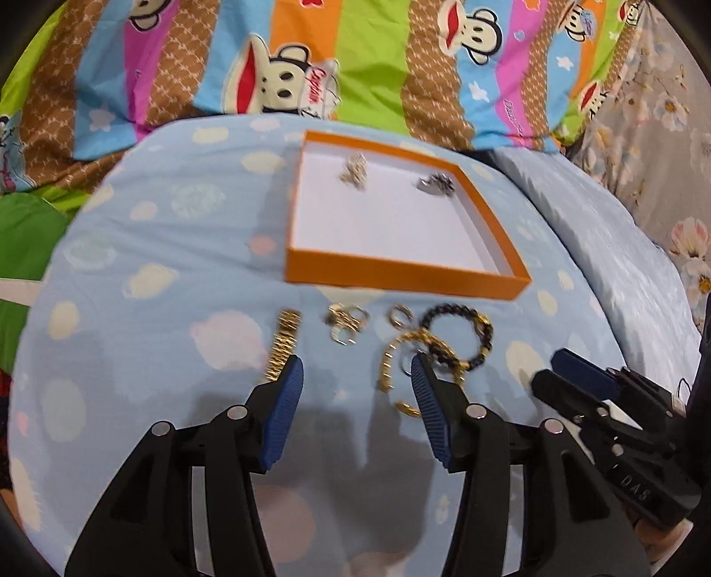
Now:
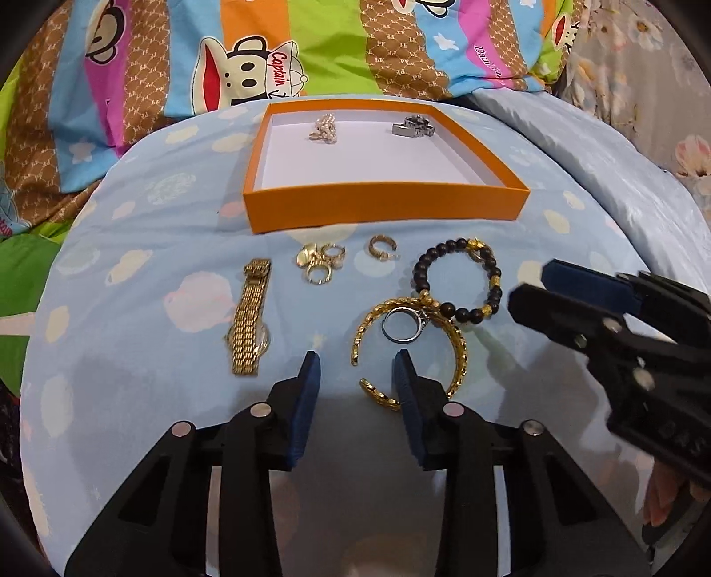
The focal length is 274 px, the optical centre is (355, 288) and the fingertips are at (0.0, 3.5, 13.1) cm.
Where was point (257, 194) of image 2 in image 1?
[299, 252]
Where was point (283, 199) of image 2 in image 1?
[321, 261]
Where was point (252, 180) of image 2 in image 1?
[291, 230]
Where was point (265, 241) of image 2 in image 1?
[297, 292]
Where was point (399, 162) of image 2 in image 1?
[420, 226]
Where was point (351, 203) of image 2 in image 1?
[378, 274]
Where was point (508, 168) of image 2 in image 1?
[515, 250]
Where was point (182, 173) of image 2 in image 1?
[211, 186]
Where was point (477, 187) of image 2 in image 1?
[489, 275]
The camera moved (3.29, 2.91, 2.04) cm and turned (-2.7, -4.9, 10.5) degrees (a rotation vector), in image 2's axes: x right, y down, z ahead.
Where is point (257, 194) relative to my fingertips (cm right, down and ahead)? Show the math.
Same point in image 1: (299, 252)
Lens distortion: too large to triangulate
Estimated depth ≈ 14.2 cm
Right of the camera ≈ -5.5 cm
Down from the camera ≈ -5.3 cm
From the fingertips = (right, down, depth) − fingertips = (-5.5, -5.3, 14.2) − (0.0, 3.5, 13.1) = (-5.5, -8.8, 1.1) cm
Would closing now pinch that exact spot? no
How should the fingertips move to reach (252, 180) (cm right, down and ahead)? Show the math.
Same point in image 1: (291, 230)
Lens distortion: too large to triangulate
Estimated depth ≈ 16.5 cm
Right of the camera ≈ -6.9 cm
Down from the camera ≈ -7.2 cm
From the fingertips = (right, down, depth) − fingertips = (-6.9, -7.2, 16.5) − (0.0, 3.5, 13.1) = (-6.9, -10.7, 3.4) cm
Would closing now pinch that exact spot? no
